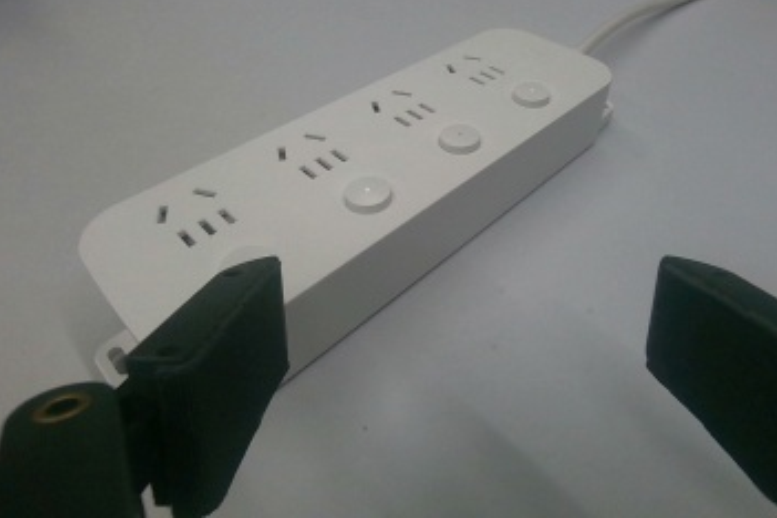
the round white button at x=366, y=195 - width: 1.4cm
